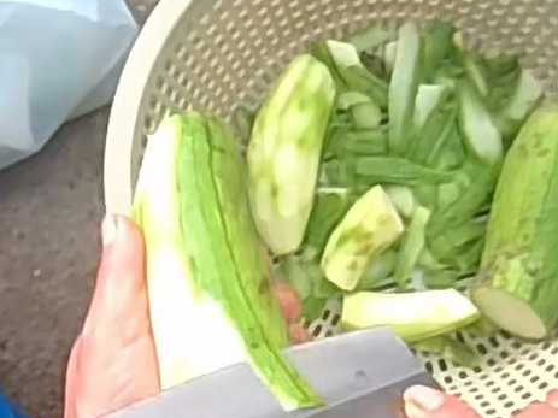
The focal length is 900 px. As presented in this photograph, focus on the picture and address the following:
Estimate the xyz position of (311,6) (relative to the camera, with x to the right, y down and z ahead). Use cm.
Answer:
(2.1, -13.0, 58.2)

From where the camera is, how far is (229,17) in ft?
1.756

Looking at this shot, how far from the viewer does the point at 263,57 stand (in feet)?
1.952

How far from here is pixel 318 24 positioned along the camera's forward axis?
0.599 metres

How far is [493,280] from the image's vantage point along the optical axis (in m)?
0.540

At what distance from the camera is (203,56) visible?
53.8 cm

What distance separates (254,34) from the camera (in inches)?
22.40

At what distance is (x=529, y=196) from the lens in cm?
53.7

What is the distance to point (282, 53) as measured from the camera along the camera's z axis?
1.976 ft

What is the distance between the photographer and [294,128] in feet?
1.835

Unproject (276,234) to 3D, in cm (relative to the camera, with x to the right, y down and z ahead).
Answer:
(-0.1, 1.6, 56.8)

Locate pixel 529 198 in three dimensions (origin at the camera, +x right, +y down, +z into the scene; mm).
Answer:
(150, -6, 537)

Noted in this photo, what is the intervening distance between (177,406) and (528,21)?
1.288ft
